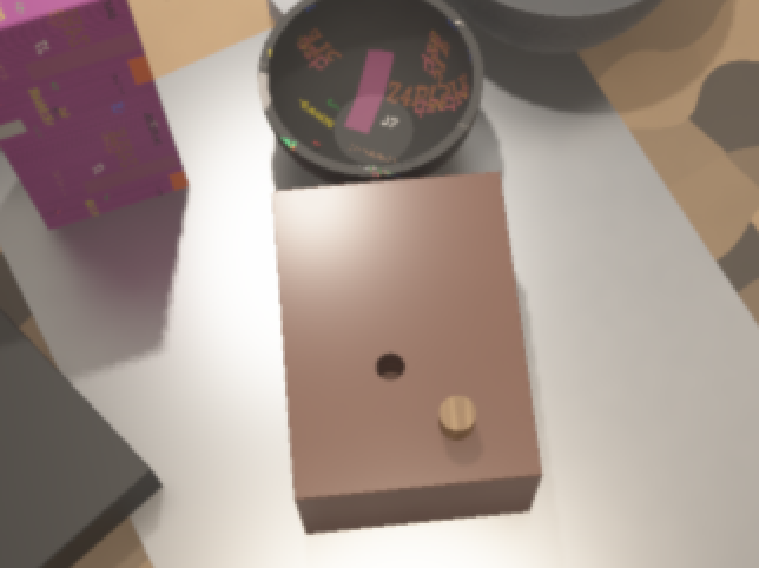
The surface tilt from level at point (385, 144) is 0 degrees.
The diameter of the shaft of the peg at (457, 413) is 15 mm.
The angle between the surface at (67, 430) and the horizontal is 0 degrees.
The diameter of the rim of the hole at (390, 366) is 13 mm.
